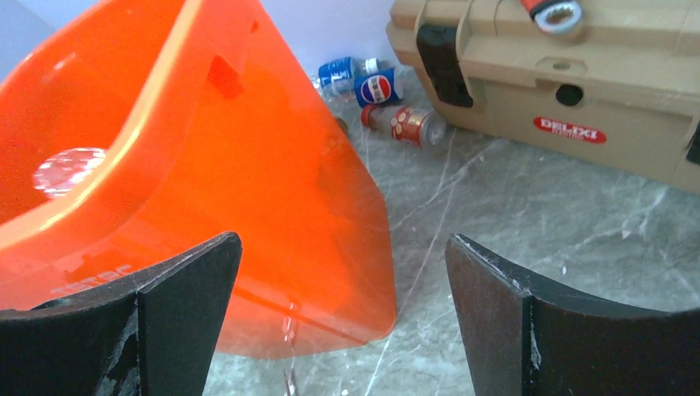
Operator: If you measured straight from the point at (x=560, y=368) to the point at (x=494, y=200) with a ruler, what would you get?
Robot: Approximately 42.9 centimeters.
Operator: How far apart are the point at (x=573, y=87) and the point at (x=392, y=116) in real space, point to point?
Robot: 27.4 centimeters
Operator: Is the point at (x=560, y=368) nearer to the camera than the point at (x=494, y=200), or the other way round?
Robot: The point at (x=560, y=368), it seems.
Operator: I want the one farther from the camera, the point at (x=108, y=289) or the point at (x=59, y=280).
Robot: The point at (x=59, y=280) is deeper.
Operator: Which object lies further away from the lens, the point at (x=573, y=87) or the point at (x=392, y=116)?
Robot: the point at (x=392, y=116)
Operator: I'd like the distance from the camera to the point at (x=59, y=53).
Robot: It's about 37.6 centimeters away.
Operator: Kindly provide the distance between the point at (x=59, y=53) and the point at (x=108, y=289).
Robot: Close to 42.3 centimeters.
